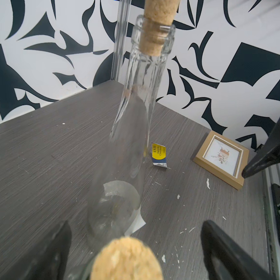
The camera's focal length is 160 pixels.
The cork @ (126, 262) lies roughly 48 millimeters from the fingertips.
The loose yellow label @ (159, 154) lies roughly 391 millimeters from the fingertips.
